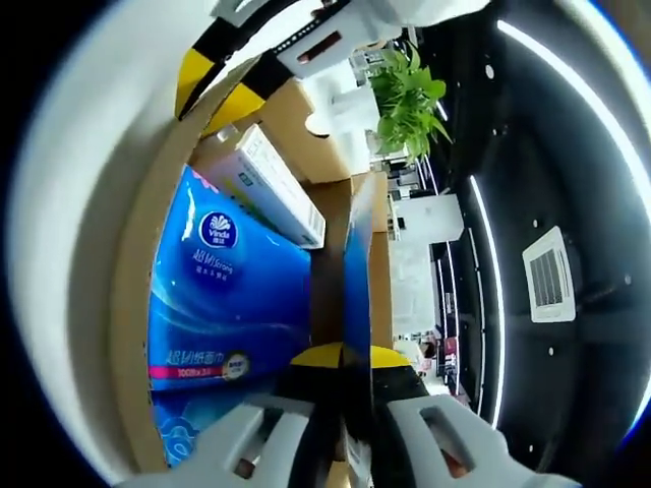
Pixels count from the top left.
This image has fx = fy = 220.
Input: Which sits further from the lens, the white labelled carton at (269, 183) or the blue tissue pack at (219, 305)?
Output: the white labelled carton
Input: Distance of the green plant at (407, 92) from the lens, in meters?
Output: approximately 0.447 m
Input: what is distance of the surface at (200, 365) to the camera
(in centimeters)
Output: approximately 6.6 cm
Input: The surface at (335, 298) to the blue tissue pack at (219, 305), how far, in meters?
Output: approximately 0.109 m
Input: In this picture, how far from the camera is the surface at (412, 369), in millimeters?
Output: approximately 75 mm
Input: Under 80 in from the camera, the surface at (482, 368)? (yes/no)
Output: no
